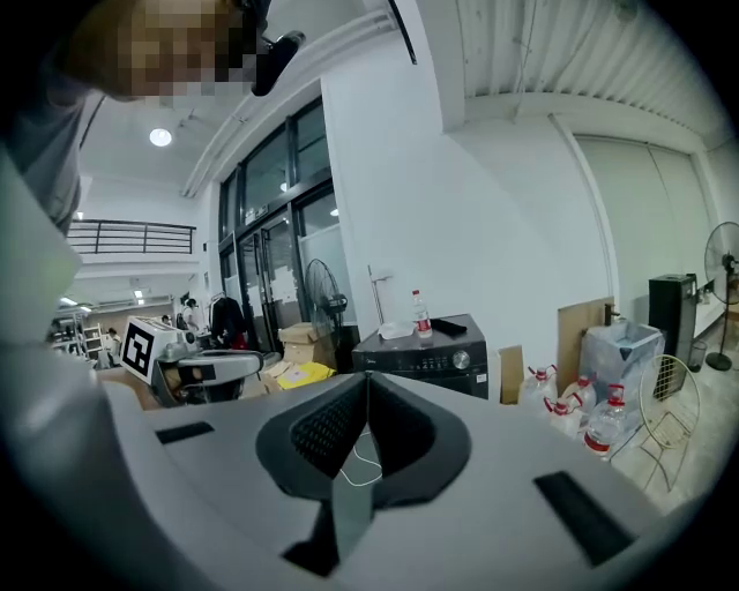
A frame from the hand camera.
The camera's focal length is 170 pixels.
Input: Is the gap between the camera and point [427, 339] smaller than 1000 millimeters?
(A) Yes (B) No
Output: (A) Yes
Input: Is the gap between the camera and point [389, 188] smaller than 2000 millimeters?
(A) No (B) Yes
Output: (B) Yes
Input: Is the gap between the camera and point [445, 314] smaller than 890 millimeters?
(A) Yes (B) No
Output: (B) No
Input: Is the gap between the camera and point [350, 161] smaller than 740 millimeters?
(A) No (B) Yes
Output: (A) No
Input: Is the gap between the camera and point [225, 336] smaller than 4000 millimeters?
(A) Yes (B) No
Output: (A) Yes
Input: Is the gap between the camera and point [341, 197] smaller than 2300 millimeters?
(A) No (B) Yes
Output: (B) Yes
